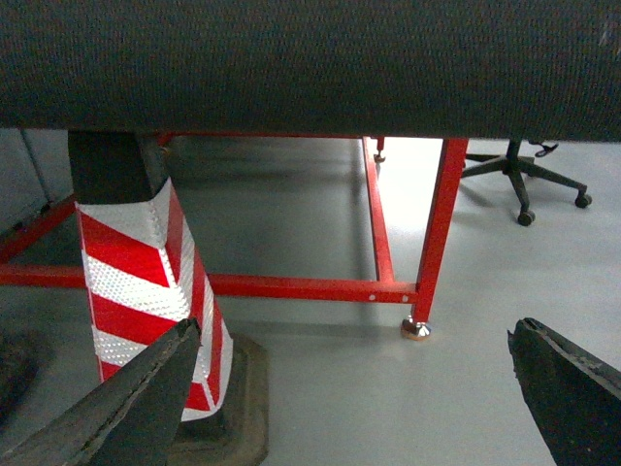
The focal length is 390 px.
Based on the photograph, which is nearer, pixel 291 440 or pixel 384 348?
pixel 291 440

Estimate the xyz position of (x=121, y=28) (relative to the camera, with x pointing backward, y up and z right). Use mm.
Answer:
(-147, 81, -74)

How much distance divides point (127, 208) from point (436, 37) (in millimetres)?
498

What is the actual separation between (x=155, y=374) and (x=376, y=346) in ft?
3.107

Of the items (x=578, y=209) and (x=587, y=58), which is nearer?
(x=587, y=58)

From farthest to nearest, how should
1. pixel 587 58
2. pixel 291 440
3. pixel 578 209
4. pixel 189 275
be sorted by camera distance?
pixel 578 209 > pixel 291 440 > pixel 189 275 > pixel 587 58

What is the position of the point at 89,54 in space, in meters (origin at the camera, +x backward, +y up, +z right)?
(-0.149, 0.072, -0.088)

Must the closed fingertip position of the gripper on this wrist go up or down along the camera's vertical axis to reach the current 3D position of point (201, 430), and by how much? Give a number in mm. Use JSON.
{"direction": "down", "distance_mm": 331}

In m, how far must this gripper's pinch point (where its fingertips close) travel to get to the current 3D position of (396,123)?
0.099

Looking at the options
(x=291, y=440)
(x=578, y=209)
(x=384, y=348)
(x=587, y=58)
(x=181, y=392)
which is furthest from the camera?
(x=578, y=209)

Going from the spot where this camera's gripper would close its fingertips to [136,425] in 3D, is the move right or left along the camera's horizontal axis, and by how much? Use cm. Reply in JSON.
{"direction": "left", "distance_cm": 4.4}

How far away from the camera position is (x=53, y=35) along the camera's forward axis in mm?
148

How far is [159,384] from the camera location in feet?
0.272

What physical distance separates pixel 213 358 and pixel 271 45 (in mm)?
672

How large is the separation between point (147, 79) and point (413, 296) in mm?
868

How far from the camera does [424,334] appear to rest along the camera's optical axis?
0.990 metres

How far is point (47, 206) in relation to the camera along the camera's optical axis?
4.646ft

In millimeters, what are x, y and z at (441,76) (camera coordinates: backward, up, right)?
(-145, 61, 46)

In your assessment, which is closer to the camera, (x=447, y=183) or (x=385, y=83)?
(x=385, y=83)

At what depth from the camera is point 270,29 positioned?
14.4 cm

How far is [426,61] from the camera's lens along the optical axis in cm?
14.3

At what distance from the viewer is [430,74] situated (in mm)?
144

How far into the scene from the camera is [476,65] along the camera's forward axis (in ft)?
0.470

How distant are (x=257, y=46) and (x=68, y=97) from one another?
0.083 metres

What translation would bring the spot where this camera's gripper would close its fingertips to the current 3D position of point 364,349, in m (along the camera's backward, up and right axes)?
(-0.870, -0.249, 0.108)

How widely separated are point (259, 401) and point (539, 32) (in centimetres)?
81.9

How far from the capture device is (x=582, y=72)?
0.457 ft
